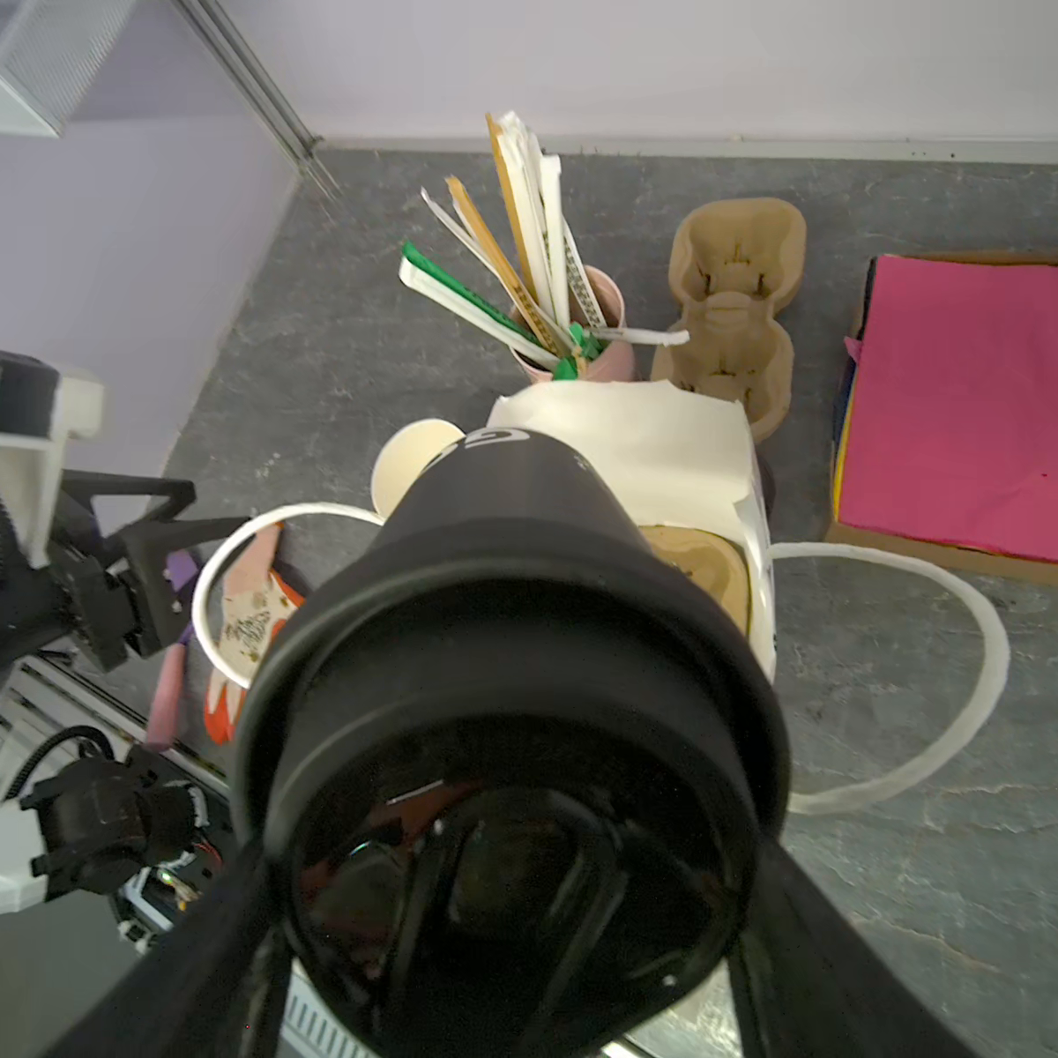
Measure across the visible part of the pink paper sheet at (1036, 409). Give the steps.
Real span ≈ 19.6 cm
Edges: (1036, 266), (1038, 557)
Span in pixels = √((1038 - 1036)² + (557 - 266)²) = 291 px
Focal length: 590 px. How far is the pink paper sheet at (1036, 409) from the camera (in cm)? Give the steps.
Depth = focal length × real span / span in pixels = 590 × 19.6 / 291 = 39.7 cm
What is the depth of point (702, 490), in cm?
25.6
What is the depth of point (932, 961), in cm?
37.2
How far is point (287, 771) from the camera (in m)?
0.076
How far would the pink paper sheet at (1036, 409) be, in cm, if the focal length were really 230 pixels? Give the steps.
Depth = focal length × real span / span in pixels = 230 × 19.6 / 291 = 15.5 cm
